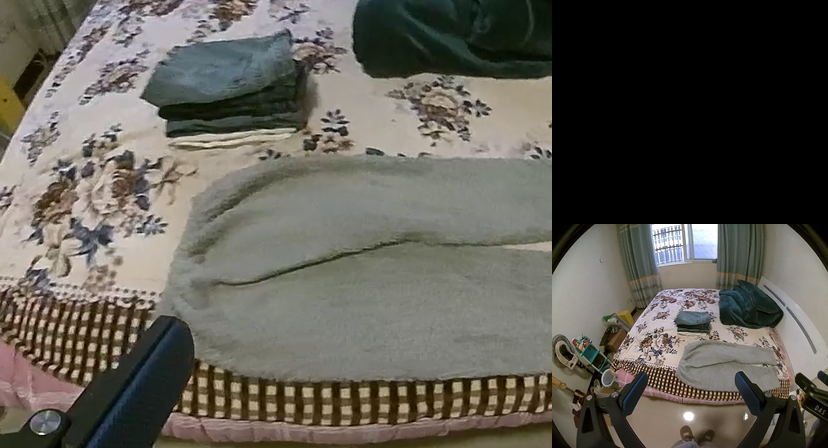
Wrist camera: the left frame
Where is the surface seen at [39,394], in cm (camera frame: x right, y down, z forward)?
(-54.3, 37.8, 89.6)

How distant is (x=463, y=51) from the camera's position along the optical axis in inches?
41.26

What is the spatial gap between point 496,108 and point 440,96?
0.482 ft

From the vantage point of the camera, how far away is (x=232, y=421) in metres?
0.779

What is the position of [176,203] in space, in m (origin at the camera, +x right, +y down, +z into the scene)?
(-0.226, -0.042, 1.035)

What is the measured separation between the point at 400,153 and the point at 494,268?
35.6cm

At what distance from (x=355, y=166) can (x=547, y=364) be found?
55.3 centimetres

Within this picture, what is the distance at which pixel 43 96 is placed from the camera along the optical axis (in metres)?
1.450

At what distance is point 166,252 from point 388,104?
2.057ft

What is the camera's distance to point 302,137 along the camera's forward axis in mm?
1073

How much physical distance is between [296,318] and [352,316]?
0.097 meters

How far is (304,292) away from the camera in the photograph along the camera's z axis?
0.826m

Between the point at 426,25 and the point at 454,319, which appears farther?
the point at 426,25

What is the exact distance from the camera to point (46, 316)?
94.1cm

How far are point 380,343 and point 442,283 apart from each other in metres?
0.154

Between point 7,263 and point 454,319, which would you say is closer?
point 454,319

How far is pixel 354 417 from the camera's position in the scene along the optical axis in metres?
0.721

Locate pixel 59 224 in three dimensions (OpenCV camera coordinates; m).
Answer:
(-0.549, 0.014, 1.082)

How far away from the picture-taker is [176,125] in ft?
3.588

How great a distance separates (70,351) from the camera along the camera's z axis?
2.889 feet
